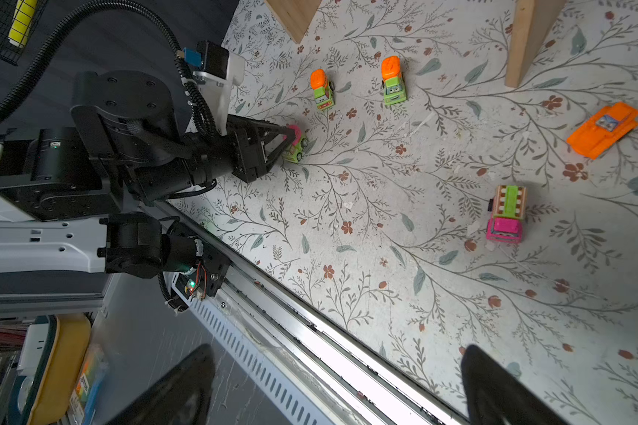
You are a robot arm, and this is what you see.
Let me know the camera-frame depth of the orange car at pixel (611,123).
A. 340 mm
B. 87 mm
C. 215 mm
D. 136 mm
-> C.
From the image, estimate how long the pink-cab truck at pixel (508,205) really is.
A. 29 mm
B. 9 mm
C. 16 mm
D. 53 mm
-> D.
